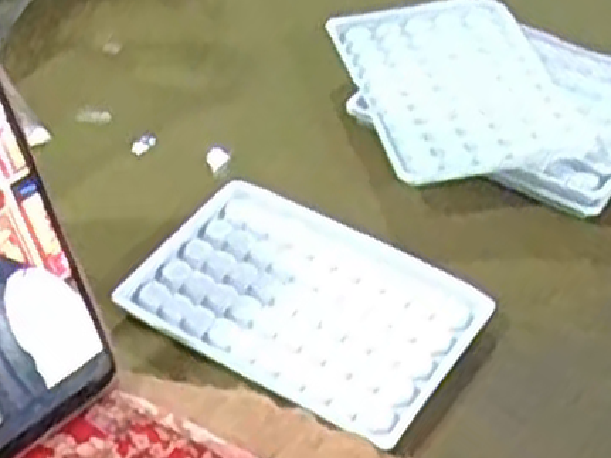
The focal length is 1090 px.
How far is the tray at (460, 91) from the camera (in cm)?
53.4
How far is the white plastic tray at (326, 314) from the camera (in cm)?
44.7
